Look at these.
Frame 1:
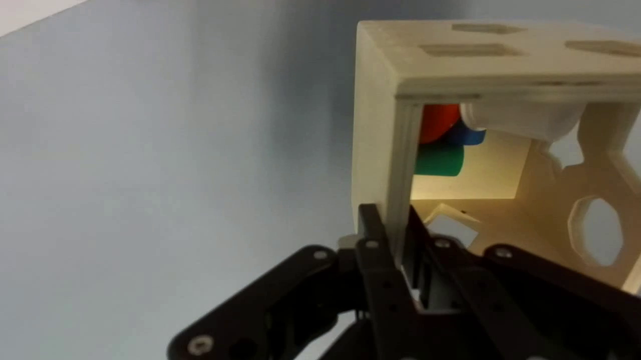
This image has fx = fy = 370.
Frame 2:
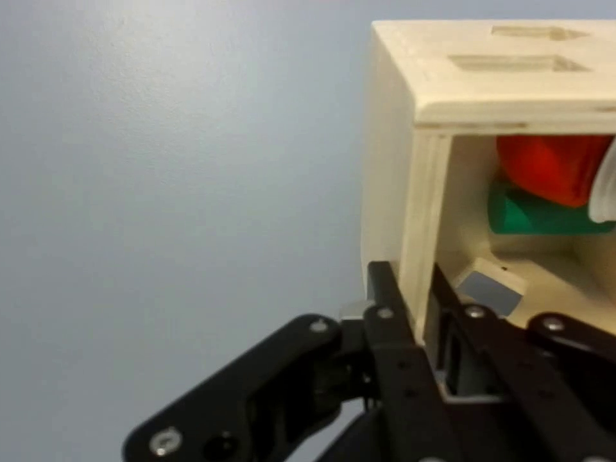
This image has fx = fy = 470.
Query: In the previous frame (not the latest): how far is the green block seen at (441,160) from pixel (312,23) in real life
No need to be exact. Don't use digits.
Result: Nineteen centimetres
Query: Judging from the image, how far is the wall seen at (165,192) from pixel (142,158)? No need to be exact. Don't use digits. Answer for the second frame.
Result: Three centimetres
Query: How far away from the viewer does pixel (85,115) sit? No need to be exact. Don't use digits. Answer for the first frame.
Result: Thirty-six centimetres
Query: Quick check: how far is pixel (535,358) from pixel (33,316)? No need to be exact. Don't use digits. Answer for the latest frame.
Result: Forty-six centimetres
